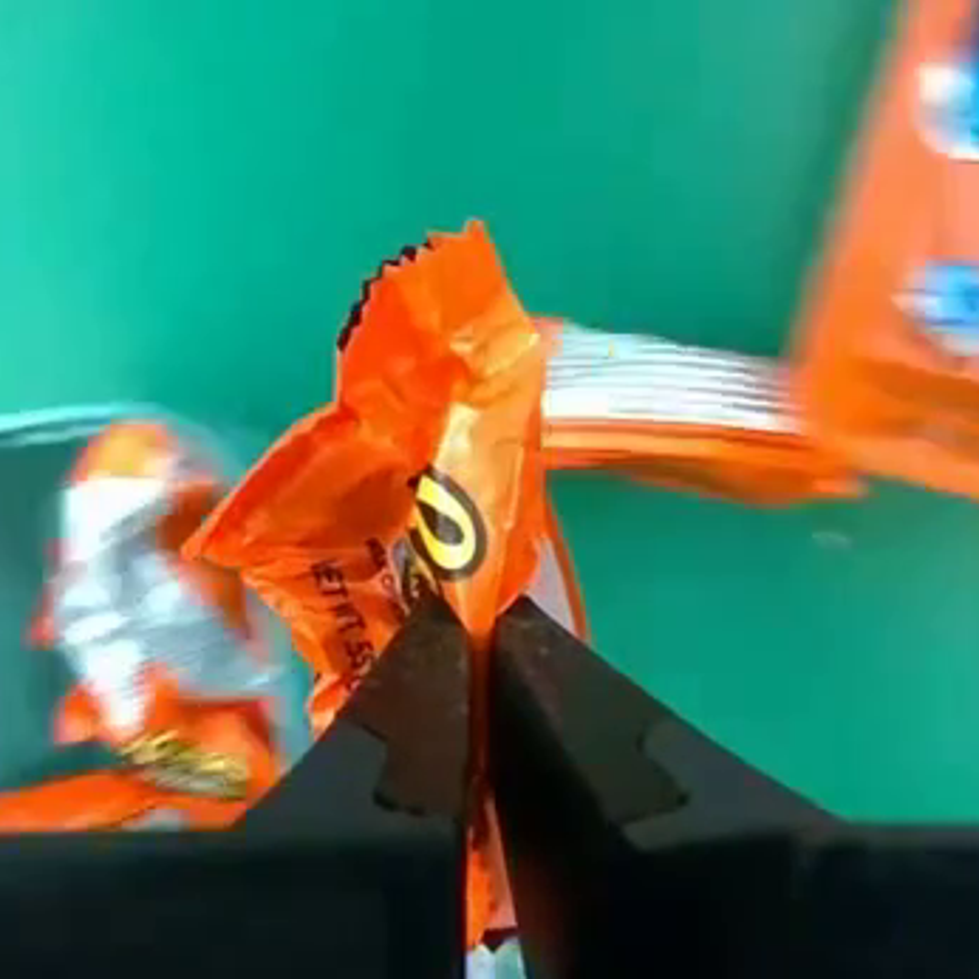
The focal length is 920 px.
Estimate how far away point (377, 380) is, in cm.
10.0
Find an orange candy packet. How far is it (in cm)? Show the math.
Position in the image: (386, 507)
Edges: (256, 589), (539, 406)
Size in pixels = sqrt((539 - 256)**2 + (589 - 406)**2) = 337 px
Physical size ~ 4.0 cm
Distance = focal length * physical size / size in pixels = 920 * 4.0 / 337 = 10.9 cm
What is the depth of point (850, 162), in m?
0.180
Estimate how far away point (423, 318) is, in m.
0.096
